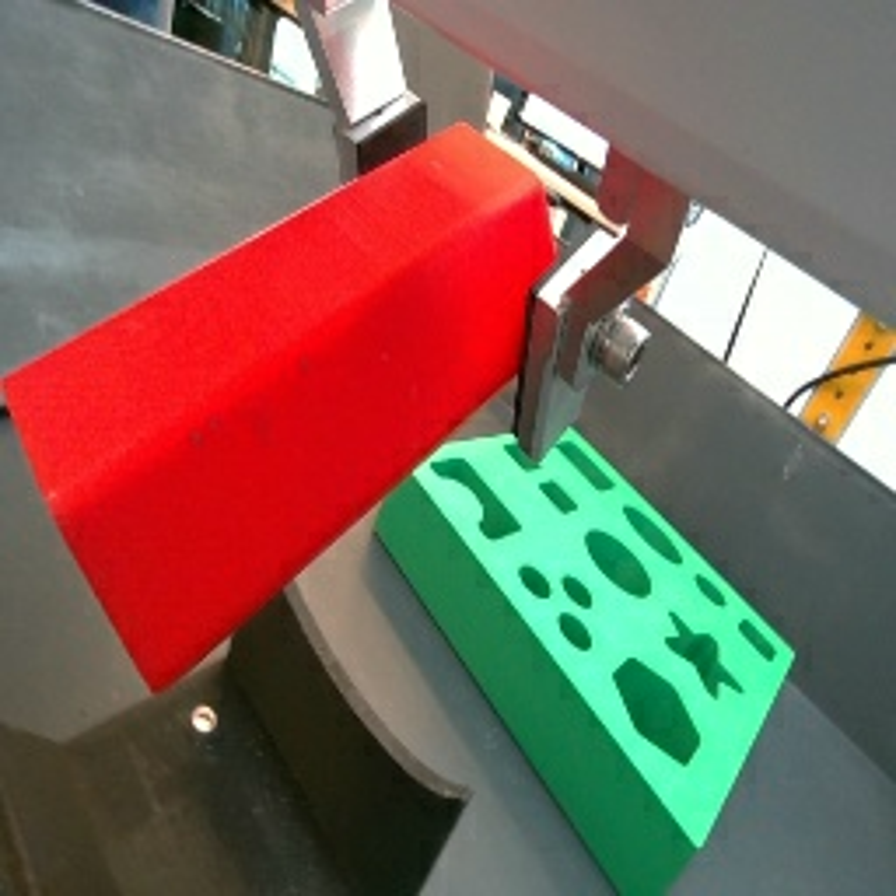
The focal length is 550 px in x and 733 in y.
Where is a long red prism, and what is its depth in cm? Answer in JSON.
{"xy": [204, 442], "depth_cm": 8.5}
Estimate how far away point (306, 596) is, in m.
0.313
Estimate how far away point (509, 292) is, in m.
0.117
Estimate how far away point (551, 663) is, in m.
0.288
